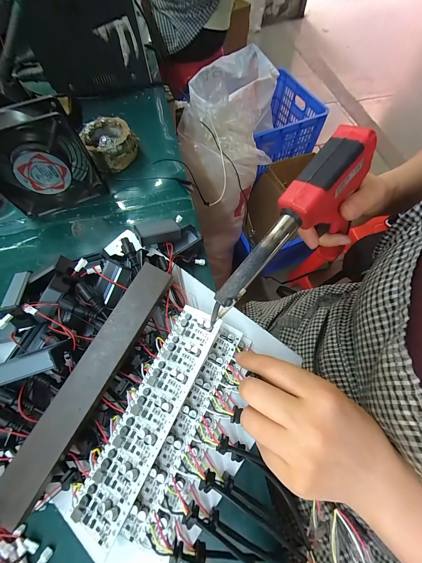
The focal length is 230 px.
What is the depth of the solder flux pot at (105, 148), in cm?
37.4
